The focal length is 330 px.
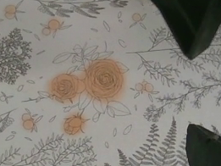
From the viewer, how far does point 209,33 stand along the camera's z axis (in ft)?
0.745

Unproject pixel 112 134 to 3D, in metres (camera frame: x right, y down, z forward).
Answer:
(0.002, 0.053, 0.340)

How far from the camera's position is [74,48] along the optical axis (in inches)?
13.68

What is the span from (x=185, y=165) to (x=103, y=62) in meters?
0.137

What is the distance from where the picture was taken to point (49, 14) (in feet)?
1.142

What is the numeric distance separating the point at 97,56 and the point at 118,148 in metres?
0.098

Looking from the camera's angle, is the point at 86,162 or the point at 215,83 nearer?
the point at 86,162

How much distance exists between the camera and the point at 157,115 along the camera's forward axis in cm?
35.3

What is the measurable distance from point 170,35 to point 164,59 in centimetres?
2.7

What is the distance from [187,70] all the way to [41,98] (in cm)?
16.0

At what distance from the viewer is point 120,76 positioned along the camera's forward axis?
35.2cm

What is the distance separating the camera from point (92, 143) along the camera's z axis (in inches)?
13.19

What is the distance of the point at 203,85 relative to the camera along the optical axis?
36.8cm

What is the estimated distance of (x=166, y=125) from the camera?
1.157ft

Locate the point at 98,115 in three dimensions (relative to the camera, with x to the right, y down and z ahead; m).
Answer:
(-0.013, 0.033, 0.341)

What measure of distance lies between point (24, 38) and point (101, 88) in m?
0.096

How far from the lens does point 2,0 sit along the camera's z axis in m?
0.341

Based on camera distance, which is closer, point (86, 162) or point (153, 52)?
point (86, 162)

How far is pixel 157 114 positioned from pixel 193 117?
0.128ft

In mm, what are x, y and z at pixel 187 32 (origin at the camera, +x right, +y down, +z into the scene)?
(55, -36, 247)
